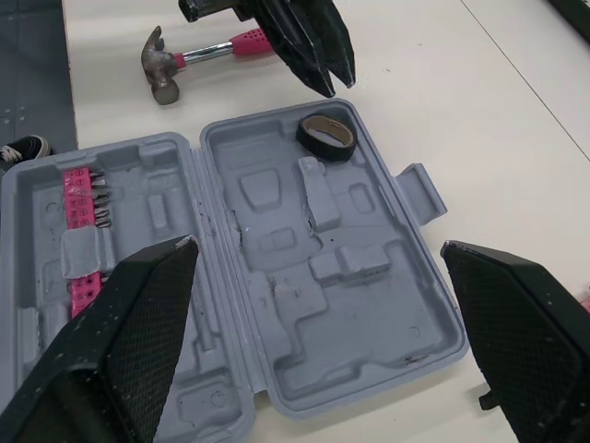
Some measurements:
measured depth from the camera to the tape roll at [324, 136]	11 inches.
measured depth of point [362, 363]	8 inches.
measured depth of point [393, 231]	10 inches.
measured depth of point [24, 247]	9 inches.
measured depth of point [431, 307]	9 inches.
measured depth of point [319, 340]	8 inches.
